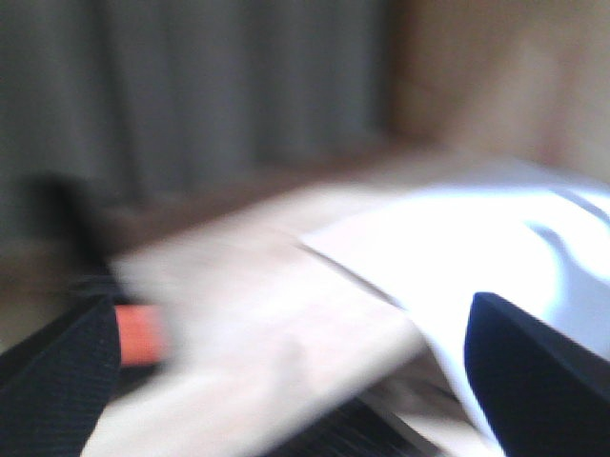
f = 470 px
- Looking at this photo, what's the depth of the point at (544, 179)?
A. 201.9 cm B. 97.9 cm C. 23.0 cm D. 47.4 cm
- D. 47.4 cm
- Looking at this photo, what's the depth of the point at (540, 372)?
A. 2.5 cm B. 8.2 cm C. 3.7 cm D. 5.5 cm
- B. 8.2 cm
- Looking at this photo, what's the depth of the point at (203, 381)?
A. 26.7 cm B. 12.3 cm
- A. 26.7 cm
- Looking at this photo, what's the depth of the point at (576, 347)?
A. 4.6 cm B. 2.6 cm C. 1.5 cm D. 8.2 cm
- D. 8.2 cm
